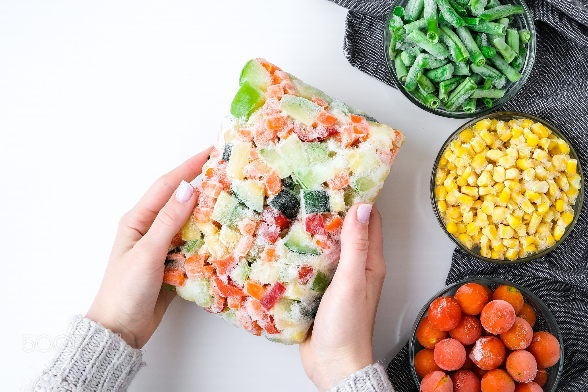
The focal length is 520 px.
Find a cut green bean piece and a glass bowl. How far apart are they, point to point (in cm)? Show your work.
Cut green bean piece: at (488, 28), depth: about 42.8 cm
Glass bowl: at (477, 248), depth: about 46.3 cm
Difference across the image: about 18.4 cm
Depth difference = 46.3 - 42.8 = 3.5 cm
Total distance = sqrt(difference across the image^2 + depth difference^2) = sqrt(18.4^2 + 3.5^2) = 18.7 cm
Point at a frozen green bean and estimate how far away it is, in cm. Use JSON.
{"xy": [501, 11], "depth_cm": 43.4}
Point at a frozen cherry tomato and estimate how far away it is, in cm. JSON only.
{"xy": [544, 349], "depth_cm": 42.4}
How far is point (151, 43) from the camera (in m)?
0.510
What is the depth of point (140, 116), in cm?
50.9
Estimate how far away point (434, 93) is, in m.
0.458
